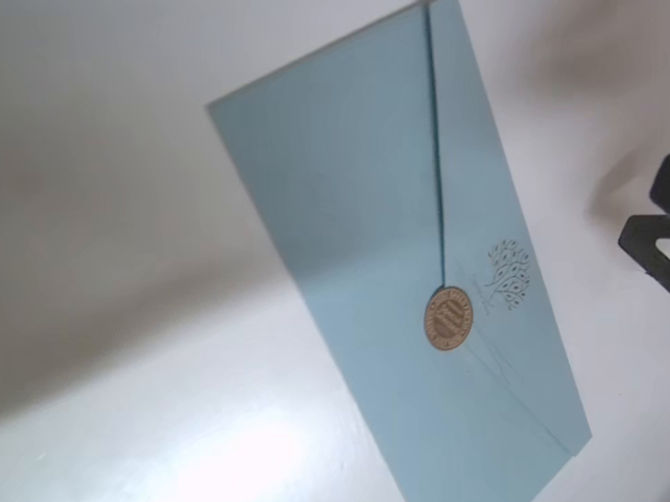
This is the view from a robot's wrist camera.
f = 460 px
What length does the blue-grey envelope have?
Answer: 8.7 in.
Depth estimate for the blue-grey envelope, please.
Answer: 6.7 in.
